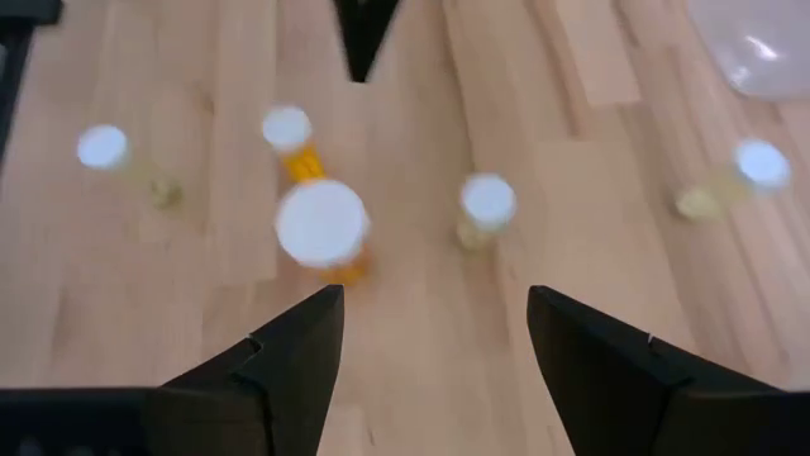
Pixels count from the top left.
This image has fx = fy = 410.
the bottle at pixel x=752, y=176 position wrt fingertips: right 17.5 centimetres, up 0.7 centimetres and forward 11.7 centimetres
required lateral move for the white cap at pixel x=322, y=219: left
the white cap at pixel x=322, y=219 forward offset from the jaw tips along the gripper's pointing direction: 9.6 centimetres
